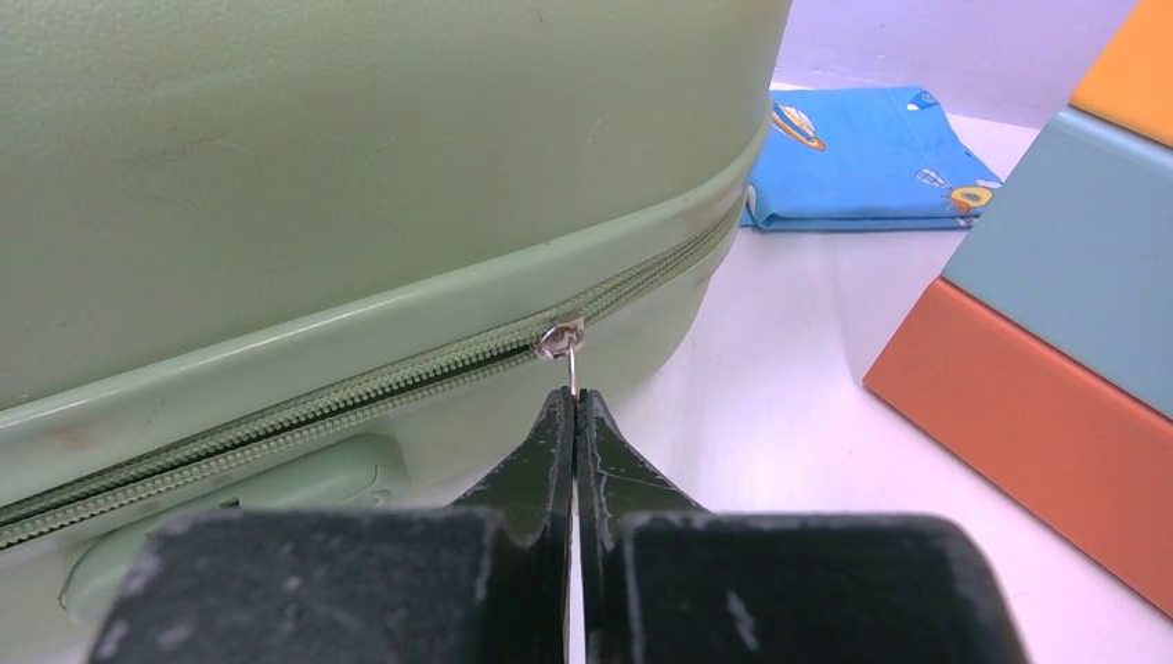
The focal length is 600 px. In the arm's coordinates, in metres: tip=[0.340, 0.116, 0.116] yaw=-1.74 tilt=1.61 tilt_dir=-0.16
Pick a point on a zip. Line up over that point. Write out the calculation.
Zip: at (494, 352)
Where the gripper would land: (559, 562)
Offset right in the picture ≈ -0.020 m
Offset up in the picture ≈ 0.007 m
Picture right, in the arm's axes = (cos(yaw), sin(yaw)) = (cos(-1.74), sin(-1.74)) = (-0.168, -0.986)
Picture up, in the arm's axes = (-sin(yaw), cos(yaw)) = (0.986, -0.168)
Move = offset right × picture right + offset up × picture up = -0.020 × (-0.168, -0.986) + 0.007 × (0.986, -0.168) = (0.010, 0.019) m
New position = tip + move = (0.340, 0.116) + (0.010, 0.019) = (0.350, 0.135) m
Length of the move = √(0.010² + 0.019²) = 0.021 m
Already lined up (within 0.02 m)? 0.021 ≥ 0.02, so no
